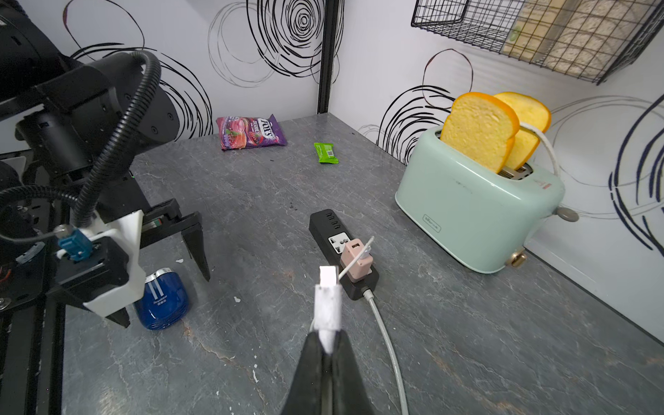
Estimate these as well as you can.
What's the distance between the point at 92,325 and the white plug at 328,301 in metres?
From the point at 92,325 to the white plug at 328,301 it is 0.377 metres.
What's the distance between the point at 402,123 and the point at 587,274 in metres?
From the point at 402,123 to the point at 587,274 it is 0.491 metres.
What's the distance between the point at 416,30 and the point at 59,44 in metres?
From the point at 416,30 to the point at 59,44 it is 0.751 metres.
